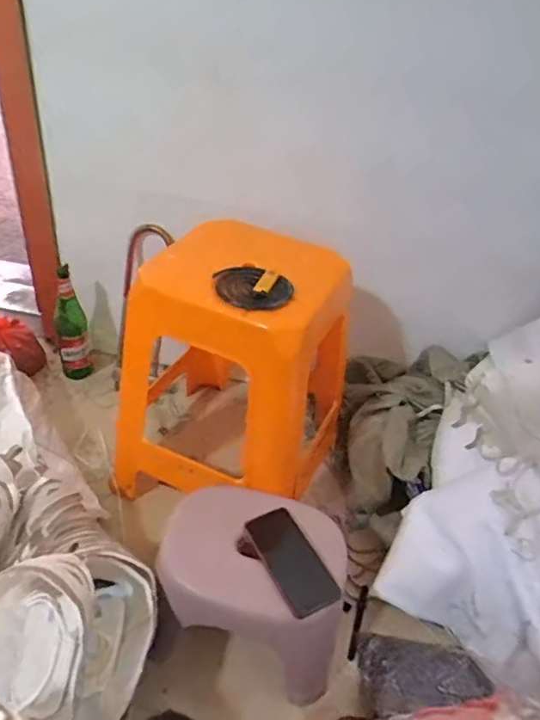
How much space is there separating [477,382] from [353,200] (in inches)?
30.23

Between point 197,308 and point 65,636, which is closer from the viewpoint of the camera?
point 65,636

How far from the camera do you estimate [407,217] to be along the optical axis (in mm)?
1548

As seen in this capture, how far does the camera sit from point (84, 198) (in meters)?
1.205

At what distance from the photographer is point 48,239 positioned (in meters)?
1.271

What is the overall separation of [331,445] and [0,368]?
0.741 m

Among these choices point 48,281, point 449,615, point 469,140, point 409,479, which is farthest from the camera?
point 48,281

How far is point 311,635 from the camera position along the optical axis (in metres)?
0.746

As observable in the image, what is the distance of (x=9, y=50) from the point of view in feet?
3.414

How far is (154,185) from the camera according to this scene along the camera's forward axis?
4.120 ft

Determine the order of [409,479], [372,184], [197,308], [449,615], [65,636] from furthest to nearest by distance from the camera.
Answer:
[372,184], [409,479], [449,615], [197,308], [65,636]

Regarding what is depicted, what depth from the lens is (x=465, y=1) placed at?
0.746 m

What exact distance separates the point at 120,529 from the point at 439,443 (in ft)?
2.106

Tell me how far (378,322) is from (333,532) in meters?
0.575

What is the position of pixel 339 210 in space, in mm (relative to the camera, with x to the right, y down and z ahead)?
(221, -478, 1766)

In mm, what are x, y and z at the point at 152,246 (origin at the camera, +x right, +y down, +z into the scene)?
(-257, -249, 1208)

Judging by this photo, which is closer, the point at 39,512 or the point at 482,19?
the point at 482,19

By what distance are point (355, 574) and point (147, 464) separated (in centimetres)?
43.2

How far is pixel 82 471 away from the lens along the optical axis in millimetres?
1139

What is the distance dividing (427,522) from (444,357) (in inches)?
16.36

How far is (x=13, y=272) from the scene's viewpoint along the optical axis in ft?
6.206

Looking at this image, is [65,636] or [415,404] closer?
[65,636]

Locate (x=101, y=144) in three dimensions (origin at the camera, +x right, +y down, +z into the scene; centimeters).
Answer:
(-35.3, -45.2, 115.6)
